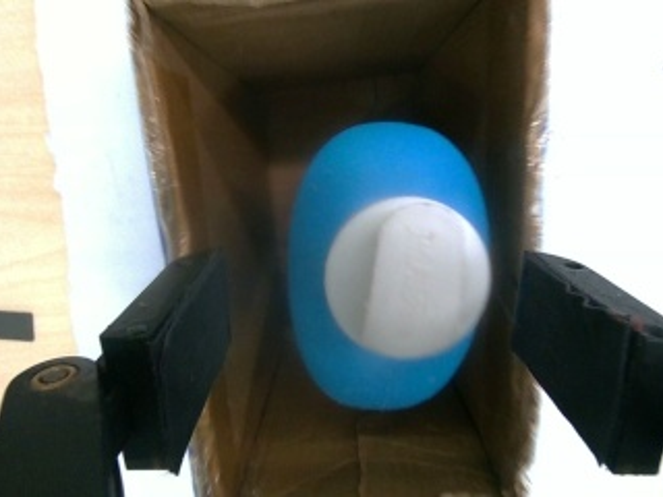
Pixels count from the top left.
In this picture, how far from the camera is pixel (195,27) (centimetres)? Just the number.
=> 12.1
Where along the depth axis is pixel (498,454), counting from the camera (centimetres)? Just the number.
=> 13.9
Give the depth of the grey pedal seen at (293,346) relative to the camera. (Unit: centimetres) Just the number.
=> Not in frame
